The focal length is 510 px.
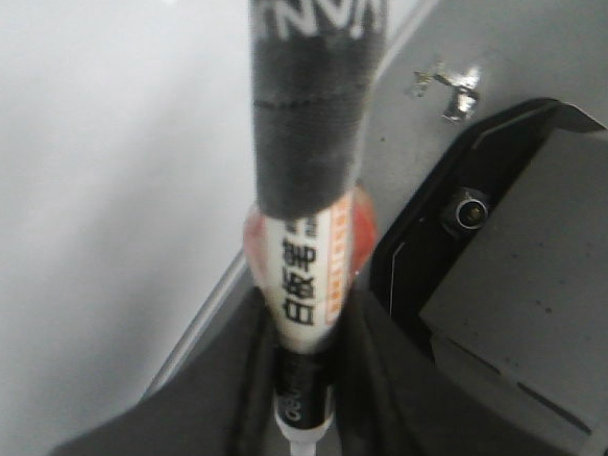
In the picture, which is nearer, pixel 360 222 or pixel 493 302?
pixel 360 222

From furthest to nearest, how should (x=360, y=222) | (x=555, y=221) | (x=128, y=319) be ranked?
(x=555, y=221) → (x=128, y=319) → (x=360, y=222)

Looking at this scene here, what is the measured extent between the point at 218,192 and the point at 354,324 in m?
0.223

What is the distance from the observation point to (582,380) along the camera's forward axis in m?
0.553

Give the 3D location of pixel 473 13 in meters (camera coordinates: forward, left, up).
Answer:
(1.028, -0.345, 0.438)

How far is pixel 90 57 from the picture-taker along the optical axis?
205 millimetres

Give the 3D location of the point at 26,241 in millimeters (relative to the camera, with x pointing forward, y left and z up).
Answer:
(234, 125, -6)

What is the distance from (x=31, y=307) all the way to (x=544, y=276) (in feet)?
2.031

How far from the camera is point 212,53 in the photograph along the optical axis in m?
0.247

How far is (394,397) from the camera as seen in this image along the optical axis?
0.075m

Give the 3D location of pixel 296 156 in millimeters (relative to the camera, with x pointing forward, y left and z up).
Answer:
(81, 1, 11)

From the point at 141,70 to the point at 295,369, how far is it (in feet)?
0.540

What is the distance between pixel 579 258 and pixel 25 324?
61.9cm

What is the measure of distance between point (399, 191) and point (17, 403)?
83.5 cm

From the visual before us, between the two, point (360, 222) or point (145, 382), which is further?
point (145, 382)

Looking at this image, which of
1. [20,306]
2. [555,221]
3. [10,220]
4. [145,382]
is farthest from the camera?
[555,221]

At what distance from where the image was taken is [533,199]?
0.801 metres

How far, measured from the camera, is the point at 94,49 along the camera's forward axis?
8.04 inches

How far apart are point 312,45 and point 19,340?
25.7cm

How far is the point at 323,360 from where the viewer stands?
4.47 inches

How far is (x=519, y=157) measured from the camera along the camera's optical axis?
93.8 cm

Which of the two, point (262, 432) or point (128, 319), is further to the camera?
point (128, 319)

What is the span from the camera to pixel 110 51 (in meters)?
0.209
